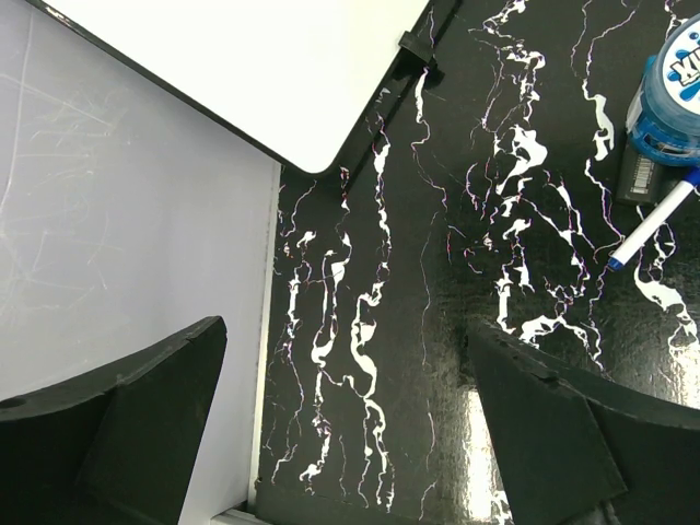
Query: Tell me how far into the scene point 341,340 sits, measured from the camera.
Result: It's 38.1 centimetres away.
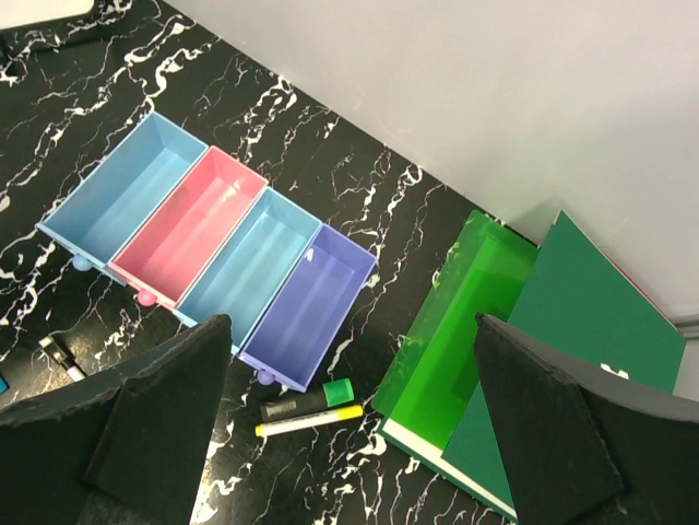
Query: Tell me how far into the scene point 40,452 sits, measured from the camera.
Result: It's 6.1 centimetres away.
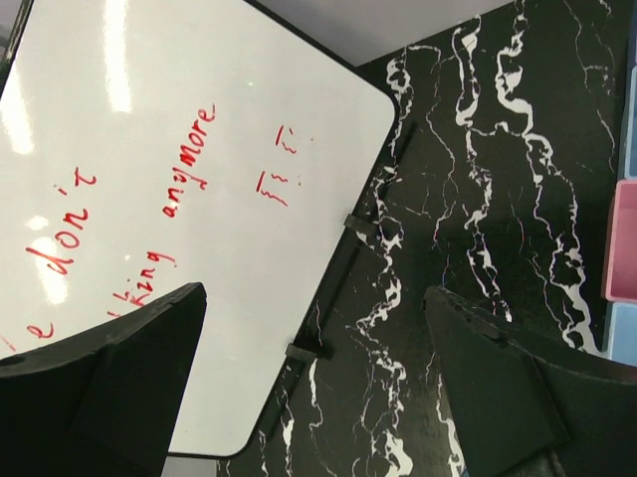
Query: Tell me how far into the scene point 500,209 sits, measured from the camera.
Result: It's 33.9 centimetres away.
